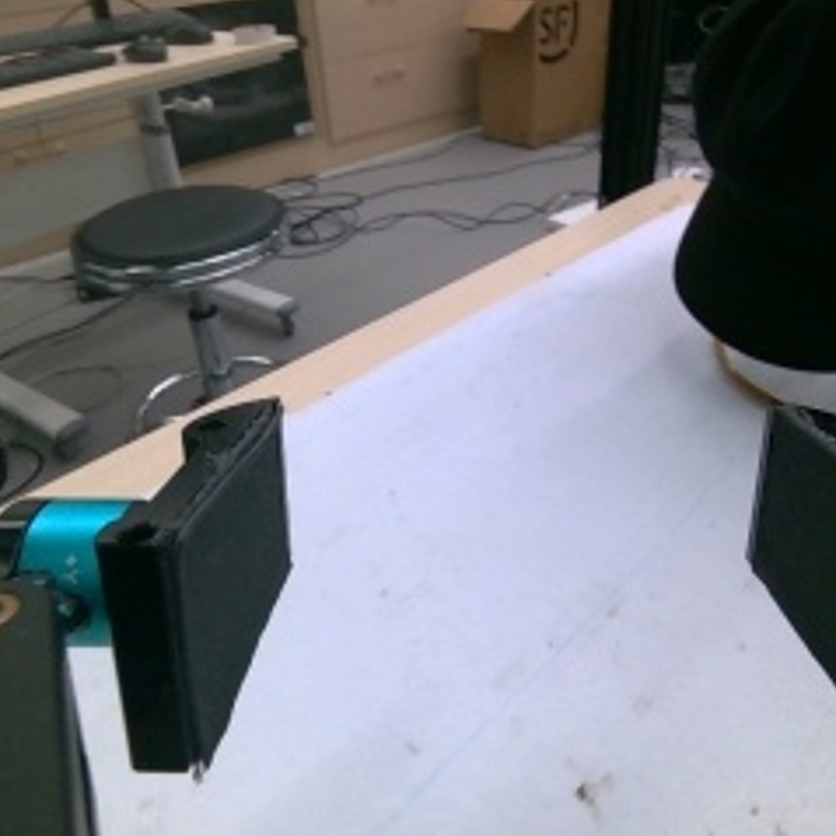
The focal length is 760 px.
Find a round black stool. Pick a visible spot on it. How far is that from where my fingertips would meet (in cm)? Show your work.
Where the fingertips would meet: at (512, 466), depth ≈ 11.4 cm
Round black stool: at (176, 239), depth ≈ 105.9 cm
Ahead = object depth - fingertip depth = 105.9 - 11.4 = 94.5 cm
Right of the fingertips ≈ -38.9 cm
Down from the fingertips ≈ -25.4 cm
Straight-line distance = sqrt(ahead^2 + right^2 + down^2) = sqrt(94.5^2 + (-38.9)^2 + (-25.4)^2) = 105.3 cm
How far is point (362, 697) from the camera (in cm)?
27.0
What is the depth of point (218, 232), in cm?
108.0
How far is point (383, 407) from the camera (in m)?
0.421
